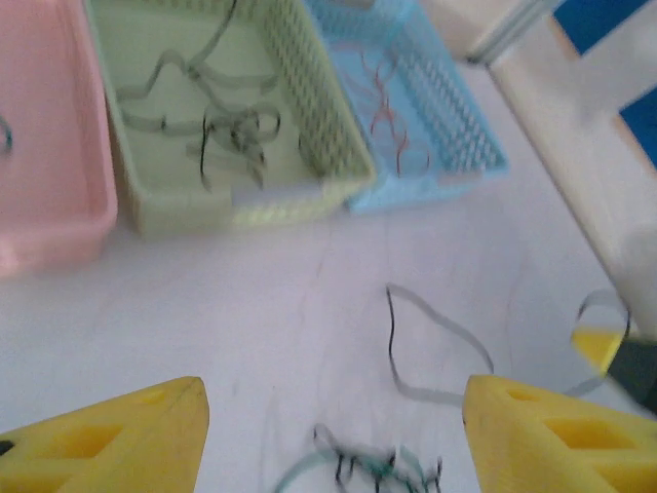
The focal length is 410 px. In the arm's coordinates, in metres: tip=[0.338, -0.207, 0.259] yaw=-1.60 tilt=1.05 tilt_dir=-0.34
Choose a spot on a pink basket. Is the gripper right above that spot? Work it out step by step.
Pink basket: pixel (58, 194)
Spot straight below the gripper: (173, 450)
Error right in the picture ≈ -0.120 m
Error up in the picture ≈ 0.175 m
Picture right, in the arm's axes = (cos(yaw), sin(yaw)) = (cos(-1.60), sin(-1.60)) = (-0.029, -1.000)
Picture up, in the arm's axes = (-sin(yaw), cos(yaw)) = (1.000, -0.029)
Move = error right · picture right + error up · picture up = -0.120 · (-0.029, -1.000) + 0.175 · (1.000, -0.029) = (0.178, 0.115) m
Goal = tip + move = (0.338, -0.207) + (0.178, 0.115) = (0.516, -0.092) m
Distance to move = √(0.178² + 0.115²) = 0.212 m
Lined up (within 0.02 m)? 0.212 ≥ 0.02, so no
